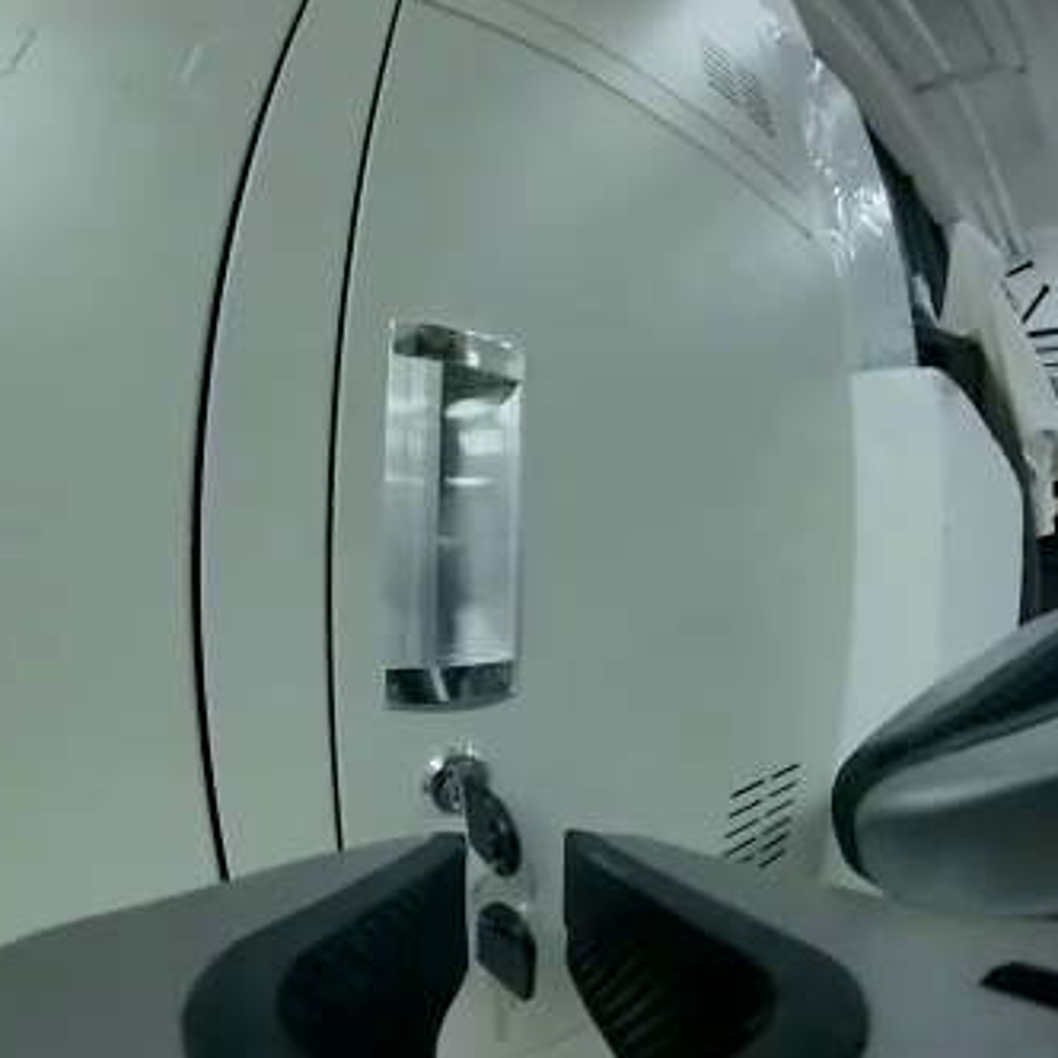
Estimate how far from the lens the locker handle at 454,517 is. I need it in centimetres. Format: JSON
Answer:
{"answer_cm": 13.5}
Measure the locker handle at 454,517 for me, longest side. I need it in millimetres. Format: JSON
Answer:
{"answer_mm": 111}
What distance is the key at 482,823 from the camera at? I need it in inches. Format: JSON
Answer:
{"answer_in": 5.3}
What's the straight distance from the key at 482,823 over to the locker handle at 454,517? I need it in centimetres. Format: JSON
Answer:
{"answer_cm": 9.0}
